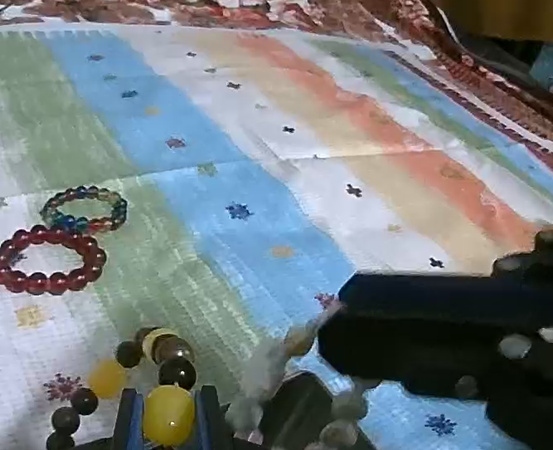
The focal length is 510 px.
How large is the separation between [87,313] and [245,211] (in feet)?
0.583

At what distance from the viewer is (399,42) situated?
1210mm

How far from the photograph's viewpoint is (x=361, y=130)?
2.142 feet

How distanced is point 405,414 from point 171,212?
0.234m

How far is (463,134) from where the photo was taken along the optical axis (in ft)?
2.609

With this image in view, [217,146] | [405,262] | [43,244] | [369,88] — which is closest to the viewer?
[43,244]

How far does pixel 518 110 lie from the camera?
103.7 cm

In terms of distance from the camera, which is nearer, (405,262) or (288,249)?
(288,249)

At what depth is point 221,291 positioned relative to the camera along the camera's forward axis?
345 millimetres

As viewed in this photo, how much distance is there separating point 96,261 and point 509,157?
70.9 centimetres

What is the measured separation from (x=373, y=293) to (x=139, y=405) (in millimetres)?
65

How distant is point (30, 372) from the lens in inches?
9.54

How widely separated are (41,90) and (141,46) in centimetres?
21.8

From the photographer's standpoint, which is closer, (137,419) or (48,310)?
(137,419)

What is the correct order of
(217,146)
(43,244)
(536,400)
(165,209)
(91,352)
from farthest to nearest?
1. (217,146)
2. (165,209)
3. (43,244)
4. (91,352)
5. (536,400)

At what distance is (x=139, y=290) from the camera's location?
32.3 cm

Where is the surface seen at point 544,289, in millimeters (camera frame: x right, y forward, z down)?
(72, 121, 14)

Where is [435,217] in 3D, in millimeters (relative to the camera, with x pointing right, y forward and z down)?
(170, 525, -10)

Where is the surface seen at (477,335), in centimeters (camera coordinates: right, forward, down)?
(4.6, 10.7, 2.3)

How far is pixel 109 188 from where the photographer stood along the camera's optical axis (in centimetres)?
40.1

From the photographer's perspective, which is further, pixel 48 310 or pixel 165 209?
pixel 165 209

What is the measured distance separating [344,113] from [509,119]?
0.500 m

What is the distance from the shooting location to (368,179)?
1.793 ft
